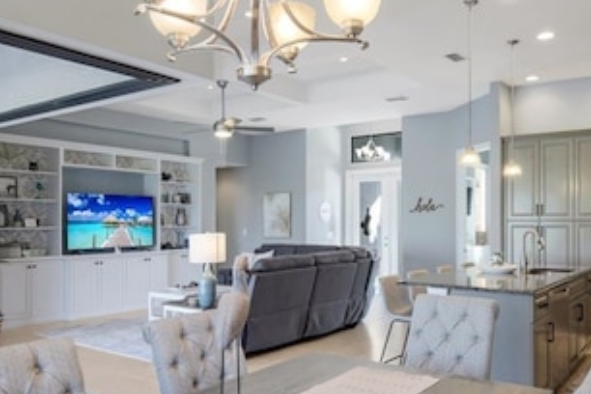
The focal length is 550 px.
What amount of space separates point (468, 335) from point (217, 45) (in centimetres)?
167

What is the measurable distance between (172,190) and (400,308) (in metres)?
5.79

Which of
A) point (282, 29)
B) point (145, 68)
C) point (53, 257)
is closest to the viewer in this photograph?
point (282, 29)

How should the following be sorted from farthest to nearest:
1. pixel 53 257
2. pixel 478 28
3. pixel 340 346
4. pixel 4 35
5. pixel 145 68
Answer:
pixel 53 257
pixel 340 346
pixel 478 28
pixel 145 68
pixel 4 35

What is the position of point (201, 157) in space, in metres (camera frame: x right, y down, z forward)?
(-1.61, -0.67, 9.93)

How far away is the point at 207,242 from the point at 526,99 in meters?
4.24

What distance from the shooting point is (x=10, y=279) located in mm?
7325

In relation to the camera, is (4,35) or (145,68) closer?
(4,35)

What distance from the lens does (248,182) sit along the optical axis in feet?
37.2

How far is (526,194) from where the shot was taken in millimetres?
6533

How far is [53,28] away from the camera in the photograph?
2992 mm

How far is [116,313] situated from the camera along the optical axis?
8.25m

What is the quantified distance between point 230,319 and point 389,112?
7626mm

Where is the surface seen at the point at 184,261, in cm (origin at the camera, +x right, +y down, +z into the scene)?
(-184, 111, 946)

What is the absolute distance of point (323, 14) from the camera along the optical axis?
4723 mm

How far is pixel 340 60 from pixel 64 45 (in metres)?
4.21

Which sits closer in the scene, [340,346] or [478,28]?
[478,28]

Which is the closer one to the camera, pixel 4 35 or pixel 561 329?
pixel 4 35

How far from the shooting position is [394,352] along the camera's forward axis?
5.38 m

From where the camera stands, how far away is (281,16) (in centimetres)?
226

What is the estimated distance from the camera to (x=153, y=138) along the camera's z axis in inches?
367

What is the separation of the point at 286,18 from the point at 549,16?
10.5 ft

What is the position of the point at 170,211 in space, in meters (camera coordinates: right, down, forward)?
(-2.09, 0.27, 9.60)
